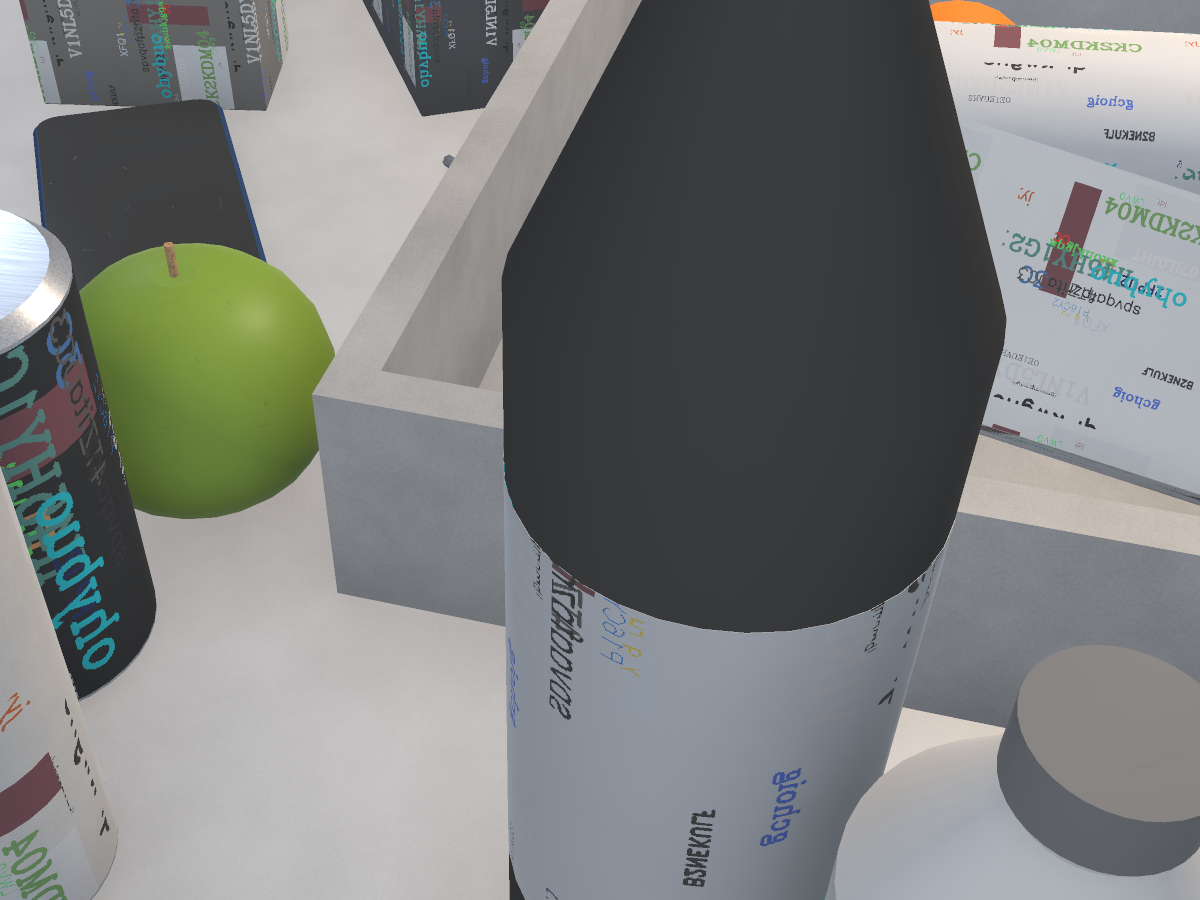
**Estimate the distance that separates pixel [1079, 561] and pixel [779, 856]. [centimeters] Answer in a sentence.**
In the real scene, pixel [1079, 561] and pixel [779, 856] are separated by 12.9 centimeters, point to point.

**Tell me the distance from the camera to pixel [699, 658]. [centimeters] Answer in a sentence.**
The scene depth at pixel [699, 658] is 21.8 centimeters.

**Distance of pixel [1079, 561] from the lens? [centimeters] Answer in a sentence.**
From the lens, pixel [1079, 561] is about 34.4 centimeters away.

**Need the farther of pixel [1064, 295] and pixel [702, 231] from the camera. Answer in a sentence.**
Of pixel [1064, 295] and pixel [702, 231], the one with the larger depth is pixel [1064, 295].

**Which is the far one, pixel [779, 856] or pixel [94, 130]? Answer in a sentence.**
For pixel [779, 856] versus pixel [94, 130], the deeper object is pixel [94, 130].

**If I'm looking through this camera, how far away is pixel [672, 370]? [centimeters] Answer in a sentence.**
From the viewpoint of this photo, pixel [672, 370] is 18.9 centimeters away.

